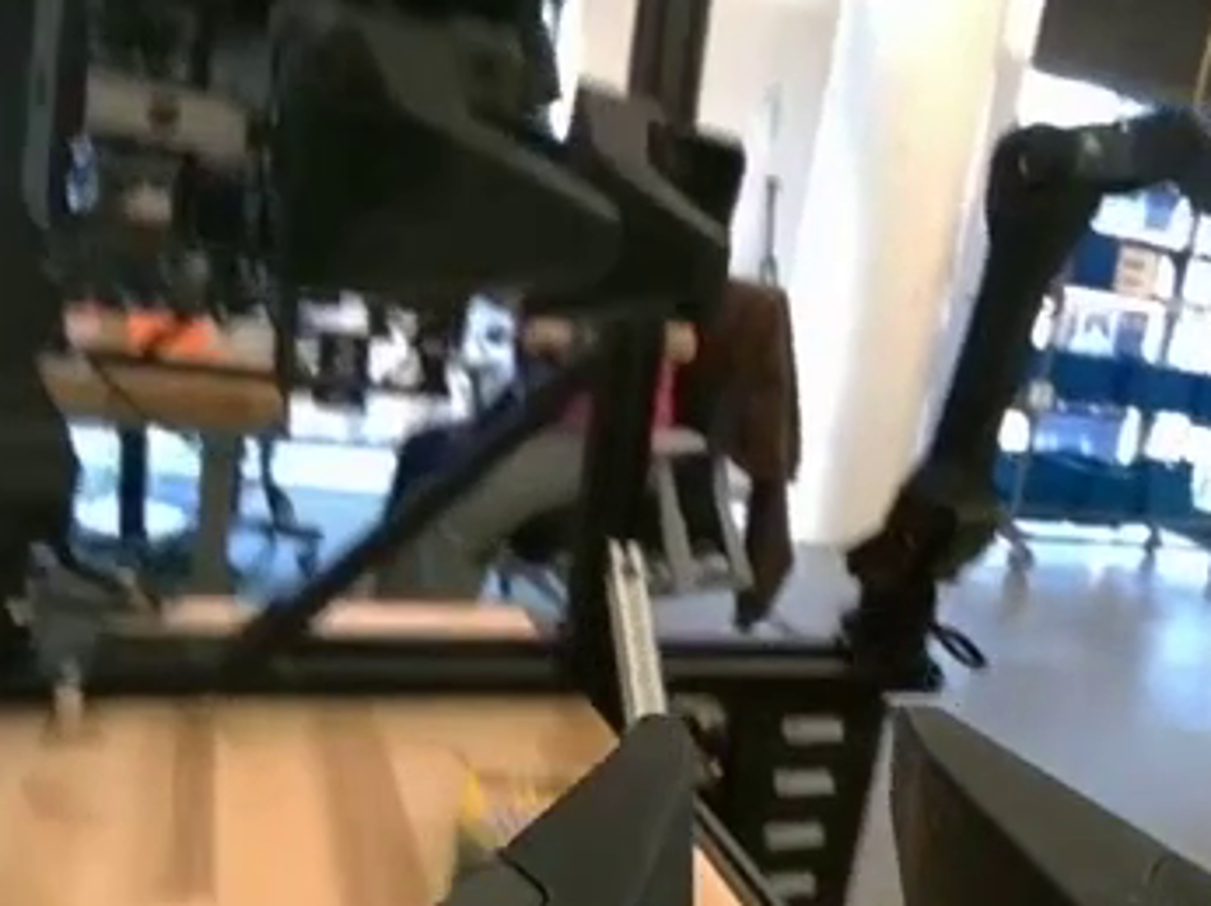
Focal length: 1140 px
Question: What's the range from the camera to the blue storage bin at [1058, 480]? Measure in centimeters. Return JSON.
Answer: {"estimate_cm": 524.7}

